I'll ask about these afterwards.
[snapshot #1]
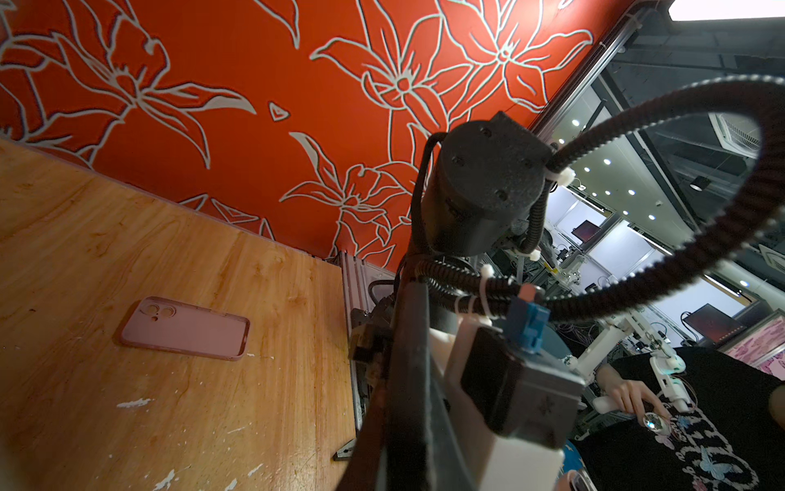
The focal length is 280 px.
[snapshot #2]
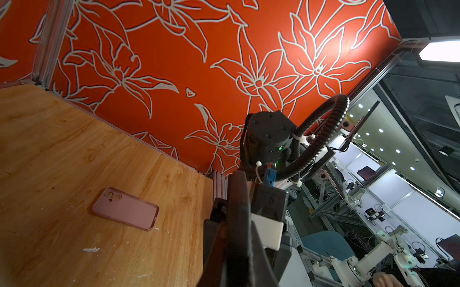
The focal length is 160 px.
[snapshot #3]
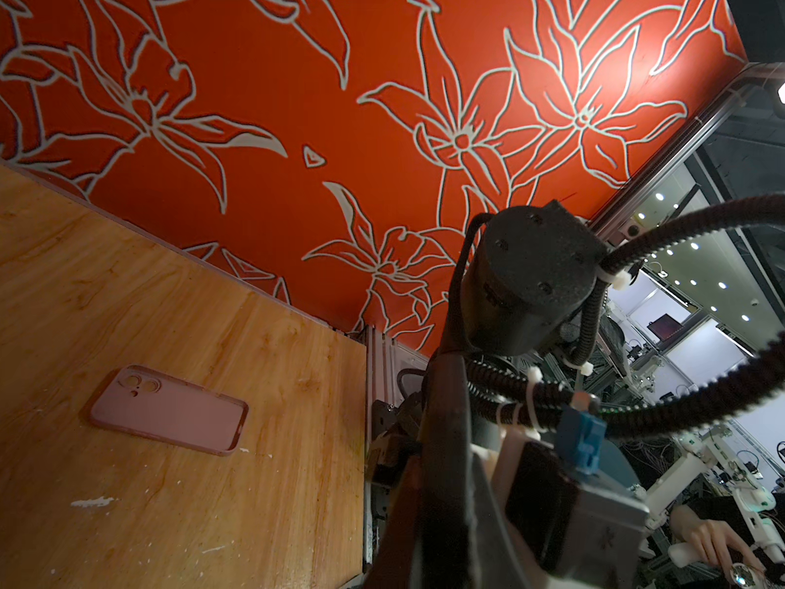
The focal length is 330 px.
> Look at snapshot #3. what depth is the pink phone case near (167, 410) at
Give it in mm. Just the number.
396
